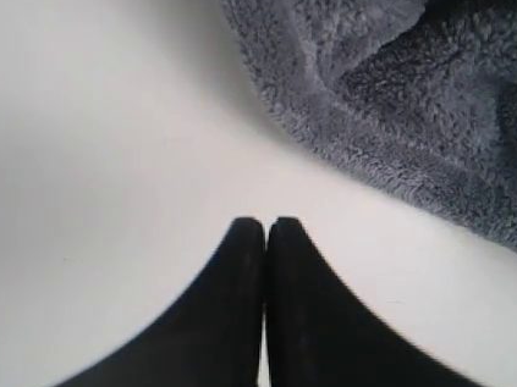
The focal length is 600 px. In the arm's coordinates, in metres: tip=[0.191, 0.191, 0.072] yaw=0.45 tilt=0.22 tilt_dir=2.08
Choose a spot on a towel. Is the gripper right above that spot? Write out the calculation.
Towel: at (436, 14)
Going straight down, the gripper lands at: (261, 193)
Offset right in the picture ~ 0.049 m
Offset up in the picture ~ 0.060 m
Picture right, in the arm's axes = (cos(yaw), sin(yaw)) = (cos(0.45), sin(0.45)) = (0.900, 0.435)
Picture up, in the arm's axes = (-sin(yaw), cos(yaw)) = (-0.435, 0.900)
Move = offset right * picture right + offset up * picture up = 0.049 * (0.900, 0.435) + 0.060 * (-0.435, 0.900) = (0.018, 0.075) m
Goal = tip + move = (0.191, 0.191) + (0.018, 0.075) = (0.209, 0.266) m
Length of the move = sqrt(0.018**2 + 0.075**2) = 0.077 m
Lined up (within 0.02 m)? 0.077 >= 0.02, so no
